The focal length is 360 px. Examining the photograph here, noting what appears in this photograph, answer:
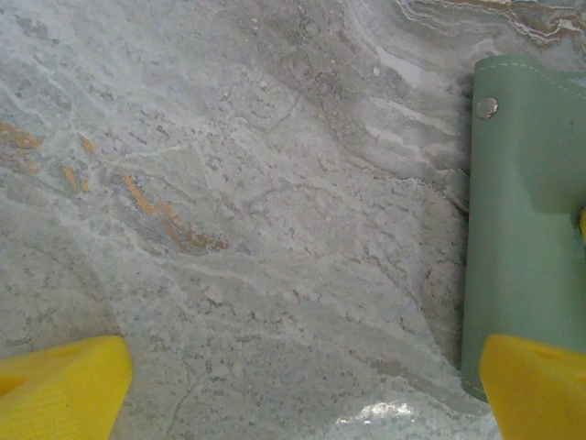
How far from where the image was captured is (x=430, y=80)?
0.396ft

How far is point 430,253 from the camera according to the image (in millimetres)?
118

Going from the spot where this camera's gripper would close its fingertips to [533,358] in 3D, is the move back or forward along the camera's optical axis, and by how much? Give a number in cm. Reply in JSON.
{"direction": "back", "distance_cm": 1.9}

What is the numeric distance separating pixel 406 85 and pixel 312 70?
0.032 meters

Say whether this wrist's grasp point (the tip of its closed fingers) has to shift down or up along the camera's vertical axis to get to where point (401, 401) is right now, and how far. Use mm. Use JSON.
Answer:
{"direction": "down", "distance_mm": 22}

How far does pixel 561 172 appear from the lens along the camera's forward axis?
11.7cm

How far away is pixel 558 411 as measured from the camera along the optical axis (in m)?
0.066

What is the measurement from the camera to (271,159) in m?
0.106

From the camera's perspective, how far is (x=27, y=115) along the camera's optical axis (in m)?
0.092

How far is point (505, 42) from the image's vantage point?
0.129 meters

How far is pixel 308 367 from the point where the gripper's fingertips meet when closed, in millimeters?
16

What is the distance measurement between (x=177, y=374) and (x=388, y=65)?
0.114 m

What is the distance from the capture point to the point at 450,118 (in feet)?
0.400

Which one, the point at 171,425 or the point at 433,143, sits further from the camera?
the point at 433,143

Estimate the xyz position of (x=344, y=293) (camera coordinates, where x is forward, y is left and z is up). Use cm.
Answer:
(11.0, -1.4, -2.2)

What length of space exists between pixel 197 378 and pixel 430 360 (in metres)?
0.073

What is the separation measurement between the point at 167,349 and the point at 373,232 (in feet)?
0.227

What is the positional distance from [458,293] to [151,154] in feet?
0.346

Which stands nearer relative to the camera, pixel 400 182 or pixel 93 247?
pixel 93 247

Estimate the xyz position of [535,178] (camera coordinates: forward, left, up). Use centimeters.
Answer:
(11.2, -7.5, 1.3)

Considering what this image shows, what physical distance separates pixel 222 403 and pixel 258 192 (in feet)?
0.199

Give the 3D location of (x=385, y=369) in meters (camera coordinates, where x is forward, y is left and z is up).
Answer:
(0.112, -0.028, -0.047)

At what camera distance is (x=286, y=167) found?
107mm

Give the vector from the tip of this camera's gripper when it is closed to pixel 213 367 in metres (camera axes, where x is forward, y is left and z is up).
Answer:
(0.007, 0.025, -0.006)
